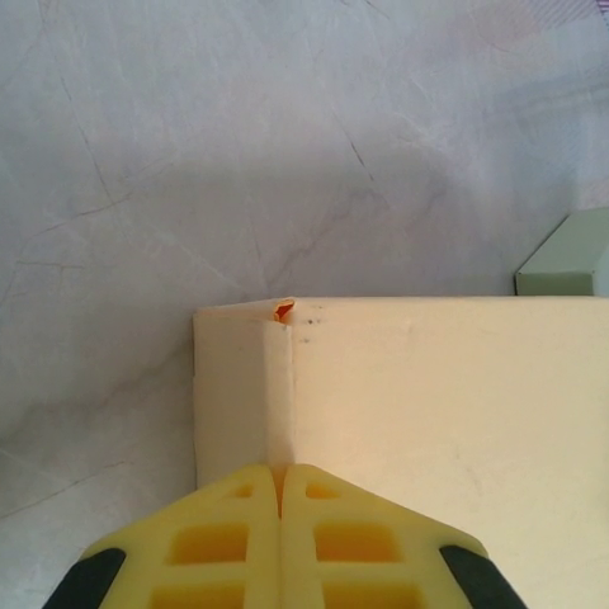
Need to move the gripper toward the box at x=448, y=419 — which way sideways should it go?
Right
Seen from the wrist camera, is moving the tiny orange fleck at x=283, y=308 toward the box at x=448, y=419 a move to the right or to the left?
Right
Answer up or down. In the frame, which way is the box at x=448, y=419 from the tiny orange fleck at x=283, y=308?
Down
